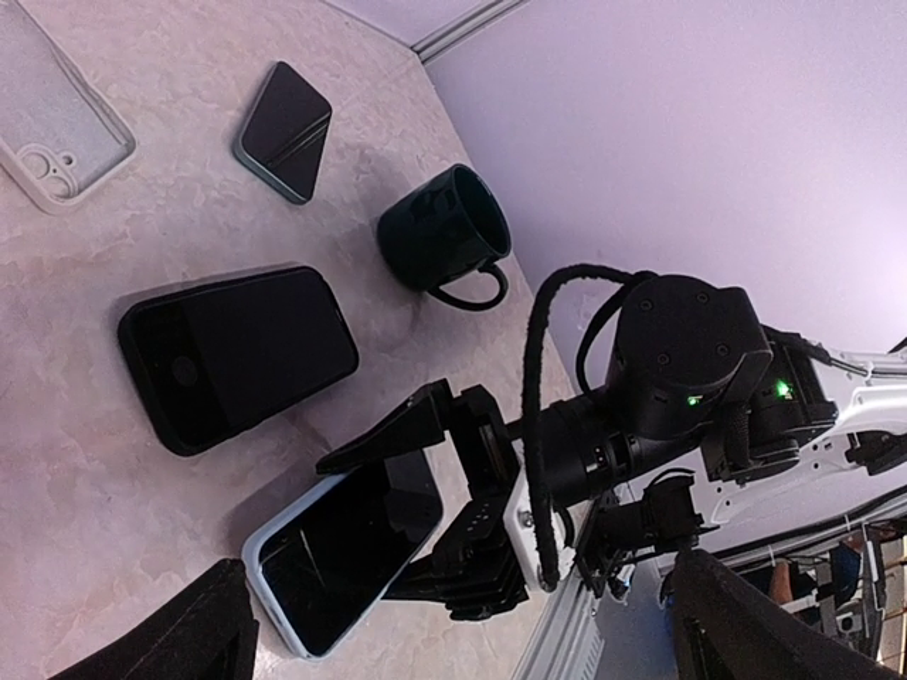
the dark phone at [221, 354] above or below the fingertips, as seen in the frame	above
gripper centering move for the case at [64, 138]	20.0 cm left, then 9.8 cm up
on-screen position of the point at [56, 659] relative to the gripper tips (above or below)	below
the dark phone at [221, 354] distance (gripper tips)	18.8 cm
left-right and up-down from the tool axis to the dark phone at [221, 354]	11.8 cm left, then 2.2 cm down
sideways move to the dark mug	0.7 cm left
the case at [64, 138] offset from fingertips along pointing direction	15.2 cm
